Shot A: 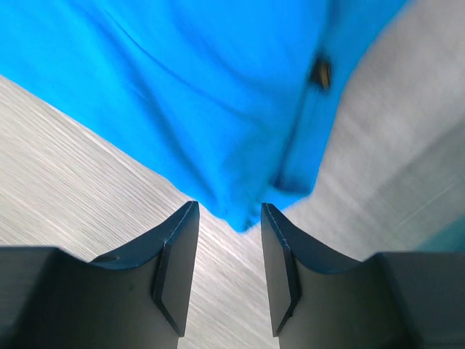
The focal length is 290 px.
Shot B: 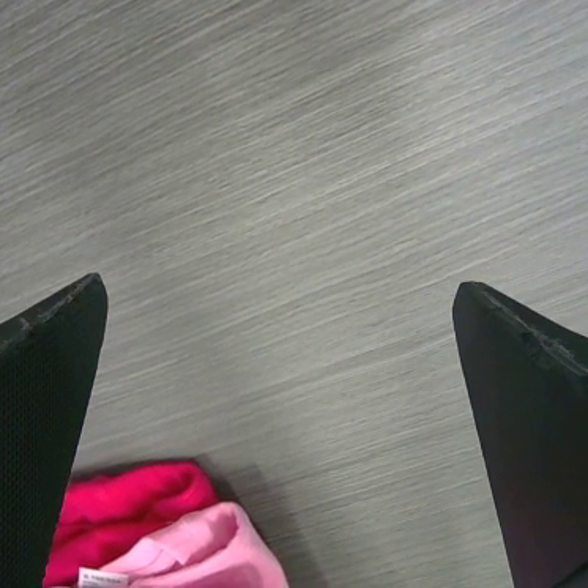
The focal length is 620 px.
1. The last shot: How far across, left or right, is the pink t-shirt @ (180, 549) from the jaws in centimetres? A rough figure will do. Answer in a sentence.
Taken left-right from the claw, the pink t-shirt @ (180, 549) is located 7 centimeters left.
